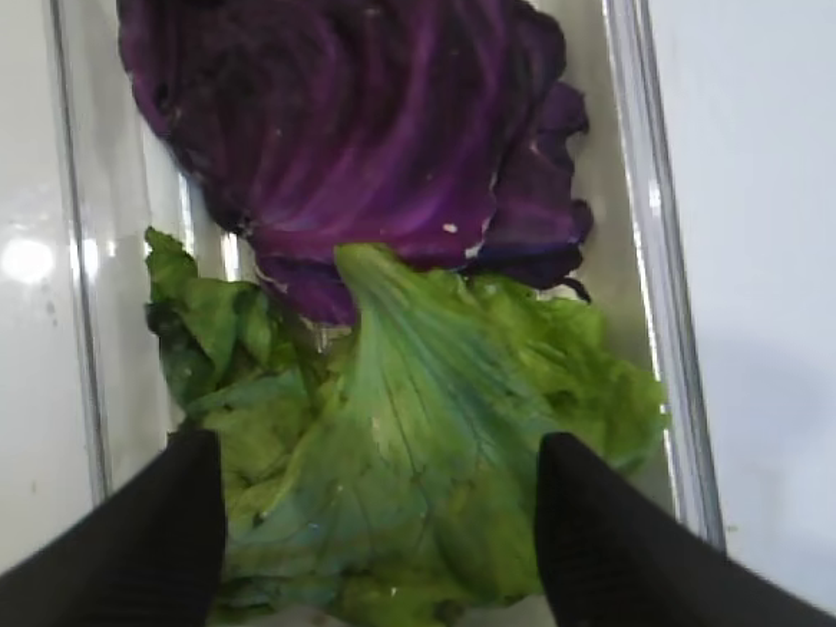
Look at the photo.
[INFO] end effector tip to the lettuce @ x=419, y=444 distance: 0.054 meters
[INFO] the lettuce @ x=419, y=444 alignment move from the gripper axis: right: 0.010 meters, down: 0.024 meters
